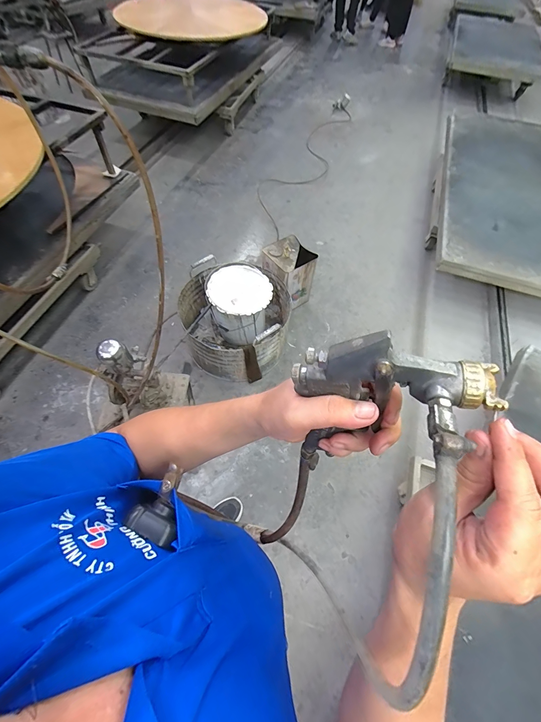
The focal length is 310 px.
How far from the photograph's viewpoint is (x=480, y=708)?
747 mm

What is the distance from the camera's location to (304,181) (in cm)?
256.9

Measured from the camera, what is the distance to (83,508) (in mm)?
254

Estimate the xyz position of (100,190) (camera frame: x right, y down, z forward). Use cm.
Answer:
(-99.7, -99.7, 179.7)

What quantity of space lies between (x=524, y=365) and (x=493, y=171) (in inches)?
58.03

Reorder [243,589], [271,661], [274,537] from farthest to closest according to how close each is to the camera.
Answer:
[274,537], [243,589], [271,661]

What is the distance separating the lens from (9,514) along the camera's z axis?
20.9 cm

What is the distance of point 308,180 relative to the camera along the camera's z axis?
2.570m

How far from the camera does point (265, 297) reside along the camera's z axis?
1434mm

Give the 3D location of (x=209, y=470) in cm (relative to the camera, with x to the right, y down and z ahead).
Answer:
(-28.5, 51.6, 143.7)

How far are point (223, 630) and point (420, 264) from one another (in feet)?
7.647

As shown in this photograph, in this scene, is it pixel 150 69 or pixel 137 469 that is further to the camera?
pixel 150 69

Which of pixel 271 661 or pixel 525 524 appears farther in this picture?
pixel 271 661

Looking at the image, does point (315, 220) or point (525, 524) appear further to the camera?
point (315, 220)

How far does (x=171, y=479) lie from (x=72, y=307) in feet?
6.721

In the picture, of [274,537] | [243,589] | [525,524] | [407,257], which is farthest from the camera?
[407,257]

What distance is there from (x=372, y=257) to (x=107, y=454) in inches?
89.71

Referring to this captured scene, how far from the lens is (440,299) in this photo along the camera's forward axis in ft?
6.384

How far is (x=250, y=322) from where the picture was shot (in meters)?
1.586

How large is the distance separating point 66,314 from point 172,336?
715mm

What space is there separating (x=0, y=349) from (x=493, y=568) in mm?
1799

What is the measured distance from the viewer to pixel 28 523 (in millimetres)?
213

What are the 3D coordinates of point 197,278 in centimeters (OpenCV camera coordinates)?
(-39.2, -44.2, 165.0)
